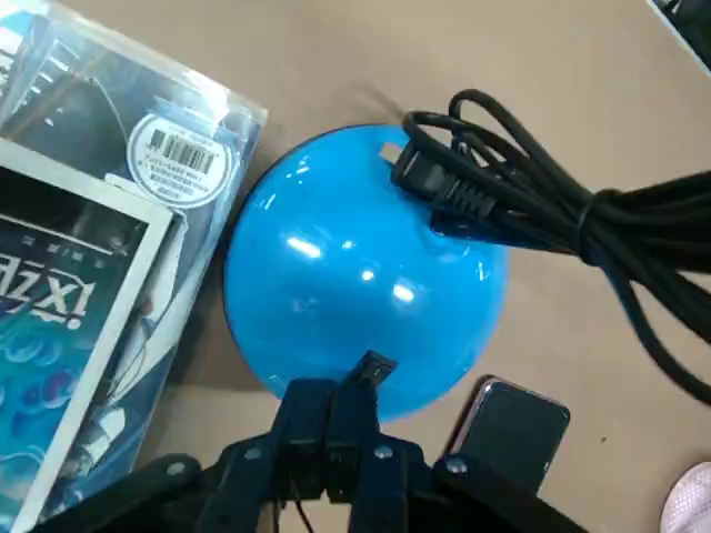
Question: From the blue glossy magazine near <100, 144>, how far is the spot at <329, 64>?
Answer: 94 millimetres.

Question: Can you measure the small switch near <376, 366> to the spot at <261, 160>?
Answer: 97 millimetres.

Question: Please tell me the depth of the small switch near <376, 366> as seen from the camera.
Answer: 171 millimetres.

